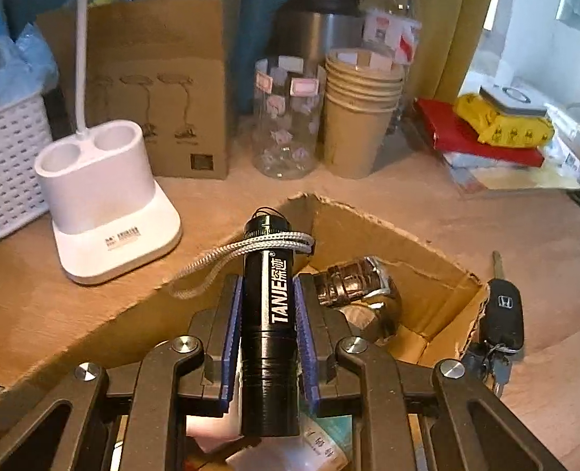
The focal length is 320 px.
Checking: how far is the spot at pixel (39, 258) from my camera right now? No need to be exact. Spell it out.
Twenty-one centimetres
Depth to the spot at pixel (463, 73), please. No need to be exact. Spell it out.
Thirty-six centimetres
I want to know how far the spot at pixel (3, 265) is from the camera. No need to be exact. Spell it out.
Twenty centimetres
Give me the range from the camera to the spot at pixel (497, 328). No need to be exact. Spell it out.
Nineteen centimetres
